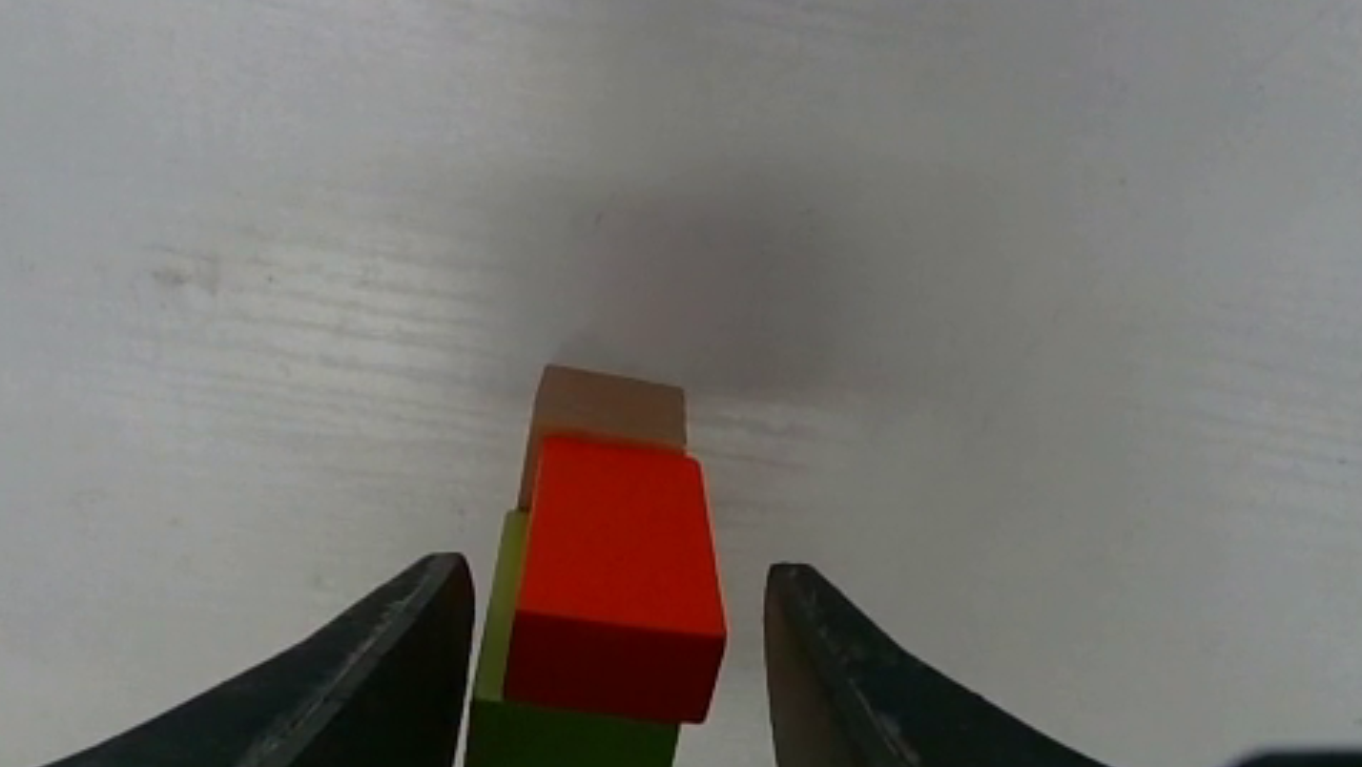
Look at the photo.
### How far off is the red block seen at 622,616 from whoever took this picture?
13 cm

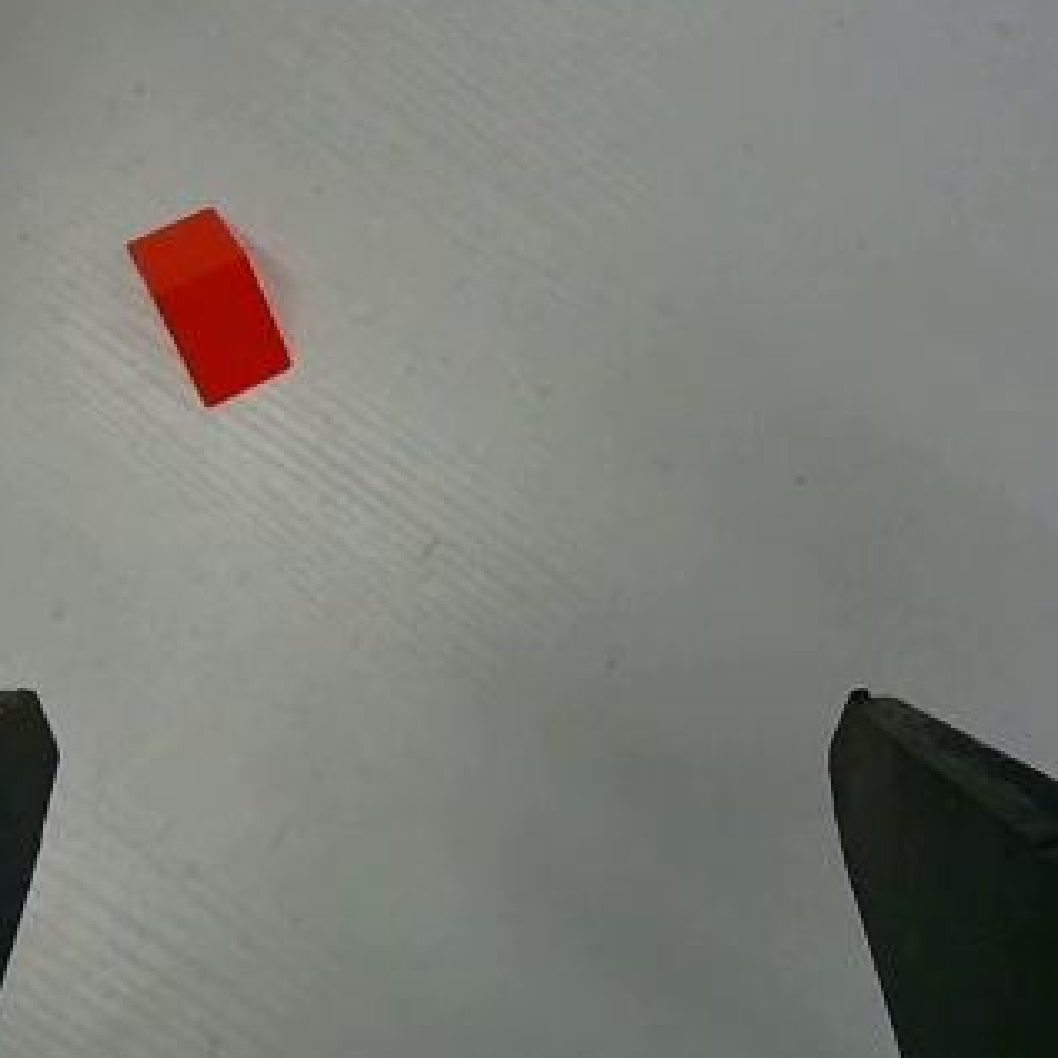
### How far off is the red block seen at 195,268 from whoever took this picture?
32 cm

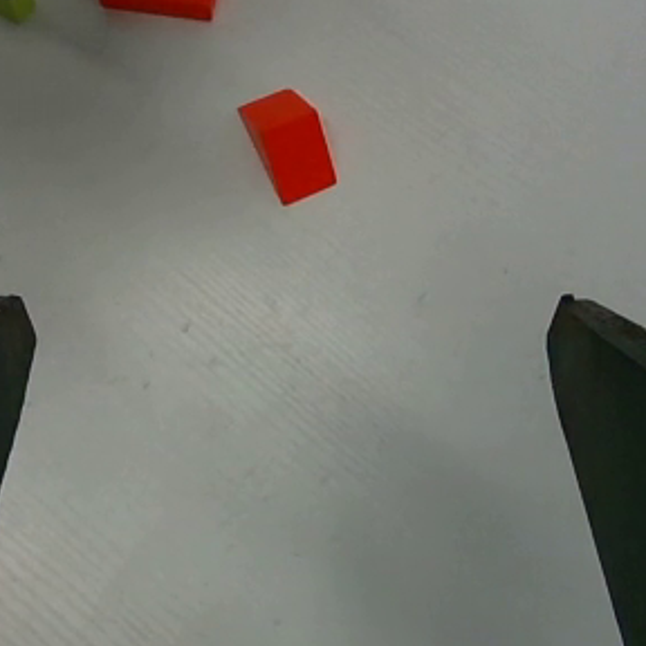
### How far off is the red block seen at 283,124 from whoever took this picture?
35 cm

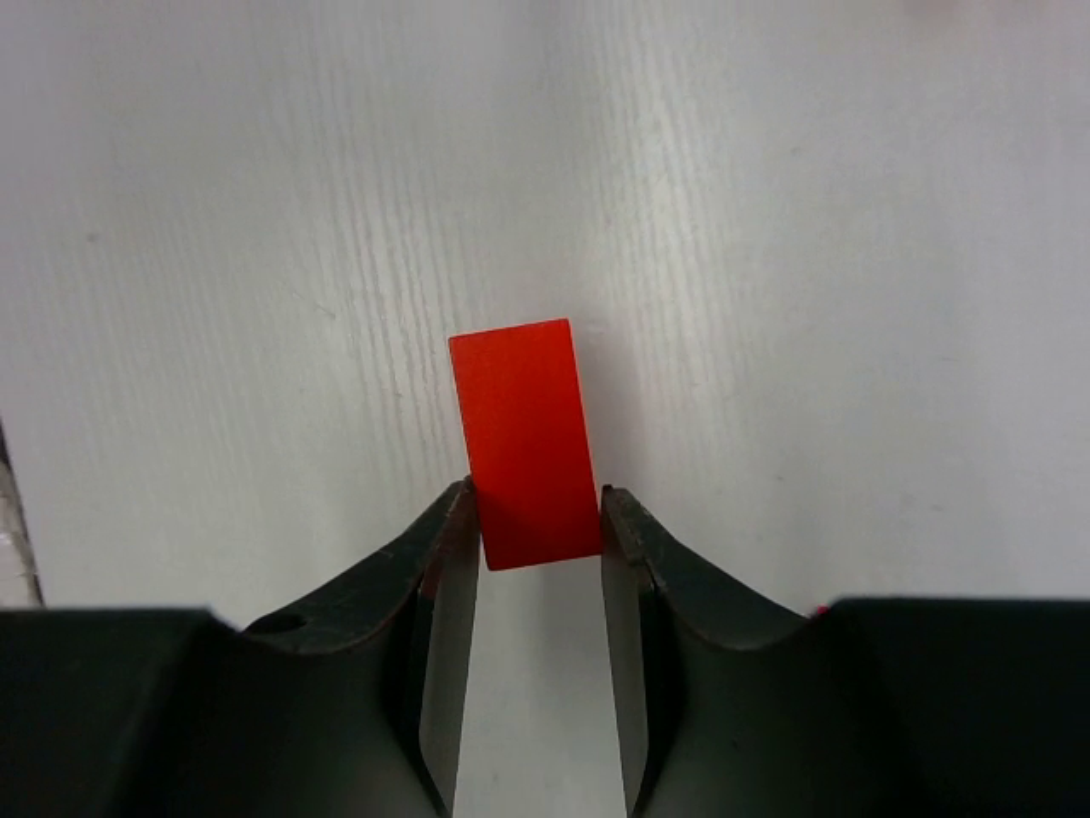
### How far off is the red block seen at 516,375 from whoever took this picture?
14 cm

